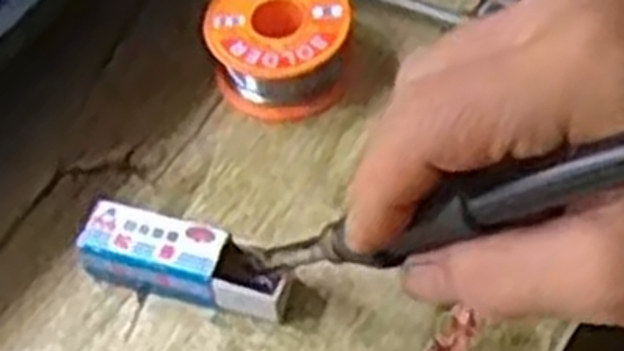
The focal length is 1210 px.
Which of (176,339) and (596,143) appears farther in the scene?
(176,339)

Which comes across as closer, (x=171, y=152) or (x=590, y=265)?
(x=590, y=265)

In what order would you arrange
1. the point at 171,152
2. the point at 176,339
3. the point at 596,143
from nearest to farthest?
the point at 596,143, the point at 176,339, the point at 171,152

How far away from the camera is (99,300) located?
0.422m

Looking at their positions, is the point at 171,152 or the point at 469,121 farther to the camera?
the point at 171,152

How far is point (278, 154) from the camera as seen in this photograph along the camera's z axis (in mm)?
451

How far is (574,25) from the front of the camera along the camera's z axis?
0.283 m

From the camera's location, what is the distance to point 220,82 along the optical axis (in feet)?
1.531

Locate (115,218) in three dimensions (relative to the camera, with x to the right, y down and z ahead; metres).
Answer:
(-0.068, 0.015, 0.415)

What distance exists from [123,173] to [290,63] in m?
0.076

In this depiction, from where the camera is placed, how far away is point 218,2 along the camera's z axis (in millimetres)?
459

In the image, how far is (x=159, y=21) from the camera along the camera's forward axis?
48.7 centimetres

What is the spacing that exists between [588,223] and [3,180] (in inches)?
9.60

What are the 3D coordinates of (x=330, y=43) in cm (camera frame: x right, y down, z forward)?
(0.7, -4.9, 44.3)

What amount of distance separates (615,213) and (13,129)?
256 mm

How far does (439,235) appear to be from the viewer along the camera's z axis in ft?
1.044

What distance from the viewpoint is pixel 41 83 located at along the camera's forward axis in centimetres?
46.3

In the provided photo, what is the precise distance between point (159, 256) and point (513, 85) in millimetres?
164

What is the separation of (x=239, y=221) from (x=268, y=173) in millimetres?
24

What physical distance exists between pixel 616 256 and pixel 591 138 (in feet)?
0.095

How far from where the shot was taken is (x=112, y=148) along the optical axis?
457 millimetres

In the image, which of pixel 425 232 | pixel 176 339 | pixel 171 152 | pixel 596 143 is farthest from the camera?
pixel 171 152

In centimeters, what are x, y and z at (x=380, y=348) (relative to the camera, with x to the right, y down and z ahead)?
(2.3, 5.8, 40.4)
